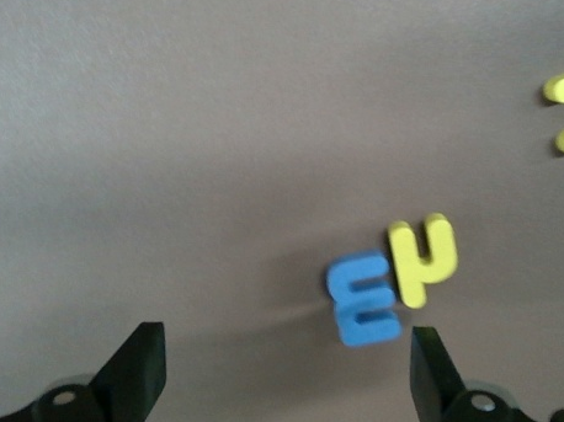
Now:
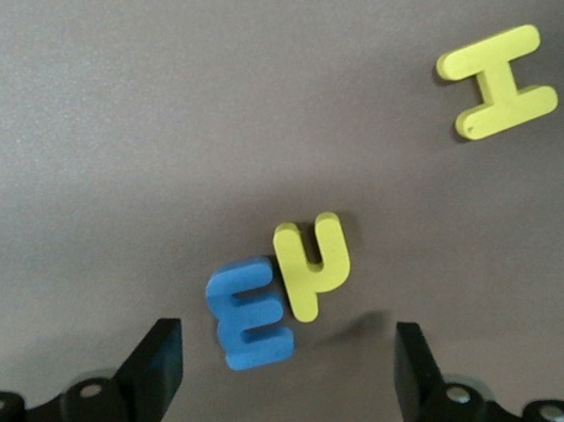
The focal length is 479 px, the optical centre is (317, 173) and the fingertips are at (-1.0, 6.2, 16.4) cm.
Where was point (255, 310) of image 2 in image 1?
[369, 296]
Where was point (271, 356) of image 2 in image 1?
[380, 335]
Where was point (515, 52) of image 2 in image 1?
out of view
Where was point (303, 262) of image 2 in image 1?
[415, 256]
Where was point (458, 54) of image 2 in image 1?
out of view
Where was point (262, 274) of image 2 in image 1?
[379, 266]
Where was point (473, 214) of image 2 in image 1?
out of view
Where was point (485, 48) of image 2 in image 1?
out of view
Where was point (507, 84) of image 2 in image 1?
out of view
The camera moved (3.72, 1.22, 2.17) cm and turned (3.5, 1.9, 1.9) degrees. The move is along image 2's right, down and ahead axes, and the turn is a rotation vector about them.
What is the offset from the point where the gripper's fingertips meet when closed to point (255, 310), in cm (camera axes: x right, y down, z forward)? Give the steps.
Match in image 1: (369, 296)
Lens distortion: small
With the camera's turn undone = (369, 296) rotated by (-3.5, -1.9, -1.9) degrees = (358, 326)
Parallax in x = 358 − 255 = 103 px
Pixels from centre = 358 − 317 = 41 px
Depth = (focal length × move right − pixels from centre × move ahead) ÷ parallax = (479 × 3.72 − 41 × 2.17) ÷ 103 = (1781.88 − 88.97) ÷ 103 = 1692.91 ÷ 103 = 16.4 cm
Right of the camera = (x − centre x) × depth ÷ focal length = (255 − 317) × 16.4 ÷ 479 = -2.1 cm
Down from the camera = (y − centre y) × depth ÷ focal length = (310 − 173) × 16.4 ÷ 479 = 4.7 cm
From the fingertips = (right, down, depth) − fingertips = (-2.1, 4.7, 16.4) − (-1.0, 6.2, 16.4) = (-1.1, -1.5, 0.0) cm
Would the fingertips close on that exact spot? maybe
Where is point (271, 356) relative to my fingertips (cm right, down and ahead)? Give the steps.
Match in image 1: (380, 335)
Lens distortion: small
With the camera's turn undone = (380, 335) rotated by (-3.5, -1.9, -1.9) degrees = (371, 366)
Parallax in x = 371 − 271 = 100 px
Pixels from centre = 371 − 317 = 54 px
Depth = (focal length × move right − pixels from centre × move ahead) ÷ parallax = (479 × 3.72 − 54 × 2.17) ÷ 100 = (1781.88 − 117.18) ÷ 100 = 1664.7 ÷ 100 = 16.6 cm
Right of the camera = (x − centre x) × depth ÷ focal length = (271 − 317) × 16.6 ÷ 479 = -1.6 cm
Down from the camera = (y − centre y) × depth ÷ focal length = (356 − 173) × 16.6 ÷ 479 = 6.3 cm
From the fingertips = (right, down, depth) − fingertips = (-1.6, 6.3, 16.6) − (-1.0, 6.2, 16.4) = (-0.6, 0.1, 0.2) cm
Would the fingertips close on that exact spot? yes
